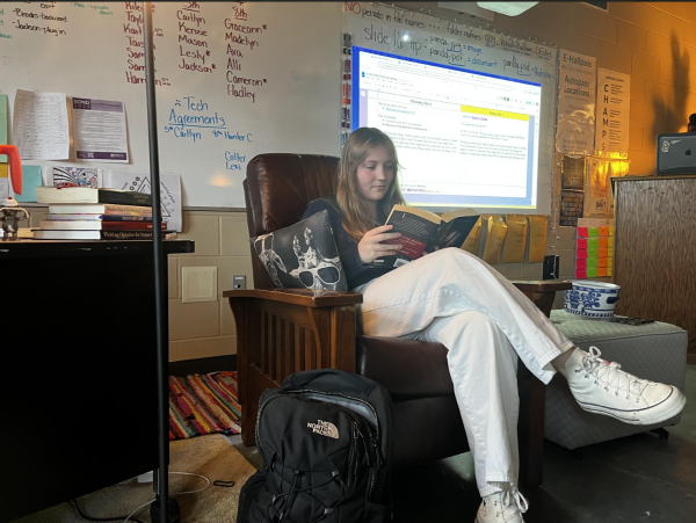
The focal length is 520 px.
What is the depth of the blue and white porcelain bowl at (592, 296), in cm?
179.5
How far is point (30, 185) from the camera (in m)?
1.85
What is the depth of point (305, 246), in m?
1.33
